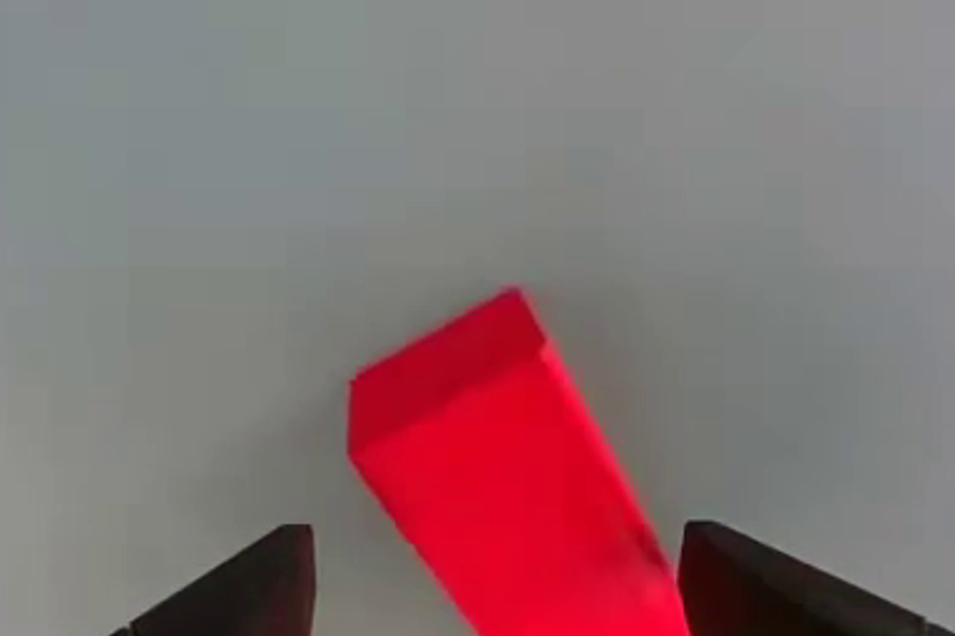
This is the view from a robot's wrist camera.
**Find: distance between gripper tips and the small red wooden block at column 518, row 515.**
The straight-line distance between the gripper tips and the small red wooden block at column 518, row 515 is 8 mm.

